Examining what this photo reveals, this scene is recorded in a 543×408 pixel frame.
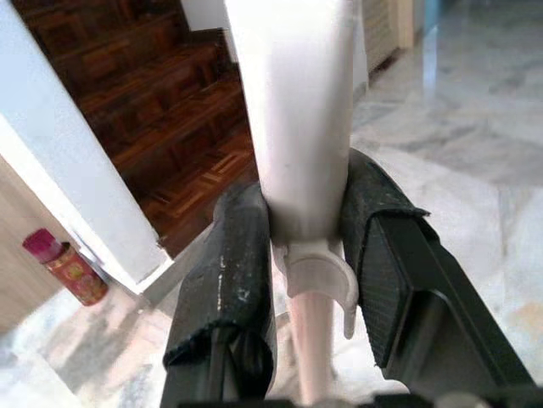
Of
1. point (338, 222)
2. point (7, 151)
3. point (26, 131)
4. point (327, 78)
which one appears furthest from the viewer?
point (7, 151)

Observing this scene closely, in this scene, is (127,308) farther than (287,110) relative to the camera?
Yes

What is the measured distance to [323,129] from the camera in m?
0.068

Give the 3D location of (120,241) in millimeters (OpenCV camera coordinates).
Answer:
(-447, 121, 1009)

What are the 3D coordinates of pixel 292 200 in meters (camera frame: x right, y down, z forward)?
(0.004, 0.000, 0.078)

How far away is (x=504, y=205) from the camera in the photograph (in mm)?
1072

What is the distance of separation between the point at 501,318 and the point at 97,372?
109.6 centimetres

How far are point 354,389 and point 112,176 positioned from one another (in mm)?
815

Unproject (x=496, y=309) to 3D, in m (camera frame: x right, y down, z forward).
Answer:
(0.544, 0.265, 0.835)

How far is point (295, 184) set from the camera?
0.246ft

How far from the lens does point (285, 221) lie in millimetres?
81

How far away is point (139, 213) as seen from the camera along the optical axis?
103.4 centimetres

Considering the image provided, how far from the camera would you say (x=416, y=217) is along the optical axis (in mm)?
68

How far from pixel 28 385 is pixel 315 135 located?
1341 mm

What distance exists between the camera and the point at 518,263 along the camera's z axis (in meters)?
0.908

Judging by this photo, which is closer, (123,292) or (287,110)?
(287,110)

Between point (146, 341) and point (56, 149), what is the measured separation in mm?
607

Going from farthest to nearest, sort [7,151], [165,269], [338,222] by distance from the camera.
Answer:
[165,269] > [7,151] > [338,222]

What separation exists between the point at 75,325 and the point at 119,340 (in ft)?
0.720

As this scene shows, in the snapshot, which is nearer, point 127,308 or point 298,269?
point 298,269

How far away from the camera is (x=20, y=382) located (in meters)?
1.049

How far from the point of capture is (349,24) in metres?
0.060

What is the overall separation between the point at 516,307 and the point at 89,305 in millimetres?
1317
